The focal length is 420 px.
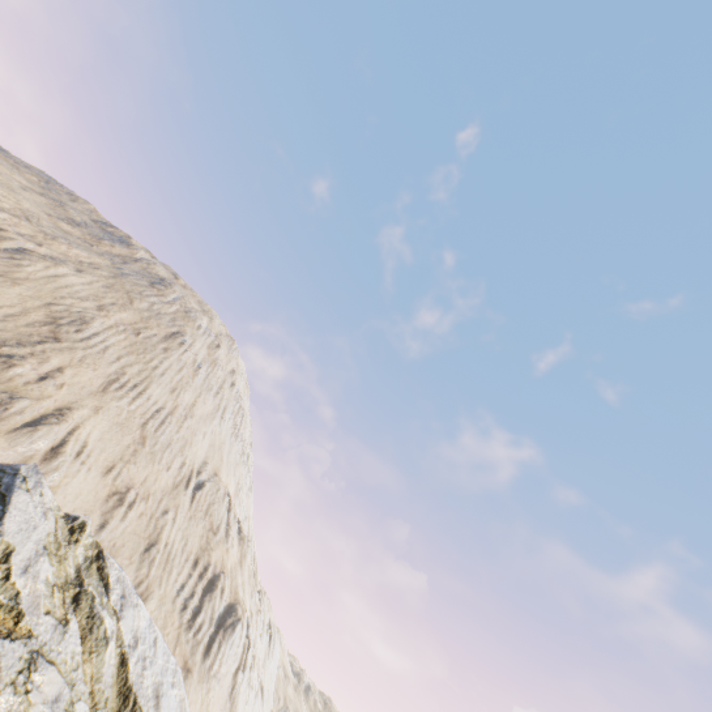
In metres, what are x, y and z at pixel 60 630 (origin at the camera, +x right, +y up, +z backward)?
(-8.64, -7.98, -12.73)

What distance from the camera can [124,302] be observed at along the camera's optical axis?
5433cm

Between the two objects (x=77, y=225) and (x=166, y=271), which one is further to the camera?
(x=166, y=271)

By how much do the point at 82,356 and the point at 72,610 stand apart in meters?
33.7

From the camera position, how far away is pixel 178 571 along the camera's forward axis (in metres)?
39.1

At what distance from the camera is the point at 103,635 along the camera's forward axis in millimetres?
14149

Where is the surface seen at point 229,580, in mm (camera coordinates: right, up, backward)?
(-13597, -23856, -45624)

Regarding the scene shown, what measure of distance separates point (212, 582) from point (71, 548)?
31.2 m

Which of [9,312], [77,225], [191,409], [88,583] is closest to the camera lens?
[88,583]

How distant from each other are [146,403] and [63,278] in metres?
15.6

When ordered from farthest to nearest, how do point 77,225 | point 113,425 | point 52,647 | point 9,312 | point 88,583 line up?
1. point 77,225
2. point 113,425
3. point 9,312
4. point 88,583
5. point 52,647

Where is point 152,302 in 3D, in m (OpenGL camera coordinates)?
(-29.50, 7.76, -61.18)

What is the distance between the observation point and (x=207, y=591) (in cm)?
4063

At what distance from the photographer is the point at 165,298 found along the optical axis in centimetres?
6519

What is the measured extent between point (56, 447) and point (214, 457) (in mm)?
29863

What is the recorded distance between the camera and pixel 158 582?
35852mm

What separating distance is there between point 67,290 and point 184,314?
2346cm

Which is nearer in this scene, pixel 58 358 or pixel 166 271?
pixel 58 358

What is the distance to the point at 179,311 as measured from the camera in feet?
221

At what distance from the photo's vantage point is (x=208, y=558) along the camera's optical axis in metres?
44.4

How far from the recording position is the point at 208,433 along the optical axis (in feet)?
202

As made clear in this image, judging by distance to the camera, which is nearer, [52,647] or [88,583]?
[52,647]

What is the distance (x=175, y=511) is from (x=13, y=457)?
1827cm
